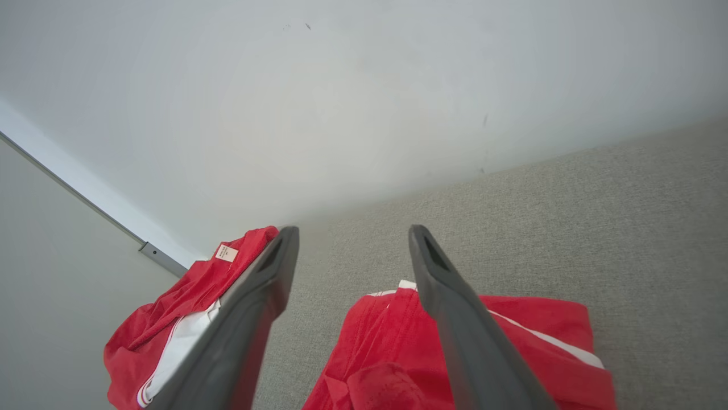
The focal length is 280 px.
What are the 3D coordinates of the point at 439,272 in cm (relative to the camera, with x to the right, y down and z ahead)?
(2.3, 2.1, 8.3)

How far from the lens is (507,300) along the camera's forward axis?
174mm

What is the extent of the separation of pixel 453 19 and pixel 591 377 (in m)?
0.37

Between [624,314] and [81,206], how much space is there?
1.25m

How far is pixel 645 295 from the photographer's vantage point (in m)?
0.16

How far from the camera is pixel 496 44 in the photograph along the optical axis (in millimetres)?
338

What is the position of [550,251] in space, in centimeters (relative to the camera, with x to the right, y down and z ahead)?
(14.5, 3.8, 21.1)

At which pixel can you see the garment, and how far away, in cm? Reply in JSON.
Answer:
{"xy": [369, 342], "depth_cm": 19.0}

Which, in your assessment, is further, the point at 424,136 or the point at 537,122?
the point at 424,136

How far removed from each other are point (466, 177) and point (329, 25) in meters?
0.32

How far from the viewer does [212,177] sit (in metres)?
0.69

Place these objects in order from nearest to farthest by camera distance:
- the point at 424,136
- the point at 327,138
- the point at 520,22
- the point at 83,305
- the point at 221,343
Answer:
1. the point at 221,343
2. the point at 520,22
3. the point at 424,136
4. the point at 327,138
5. the point at 83,305

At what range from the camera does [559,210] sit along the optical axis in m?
0.23

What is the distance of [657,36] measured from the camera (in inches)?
11.20

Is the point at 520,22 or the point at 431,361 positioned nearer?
the point at 431,361

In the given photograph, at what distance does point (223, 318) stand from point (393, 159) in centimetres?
45.3

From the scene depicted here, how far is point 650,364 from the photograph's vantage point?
13.7 centimetres

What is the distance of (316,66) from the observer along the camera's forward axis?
42.5 cm
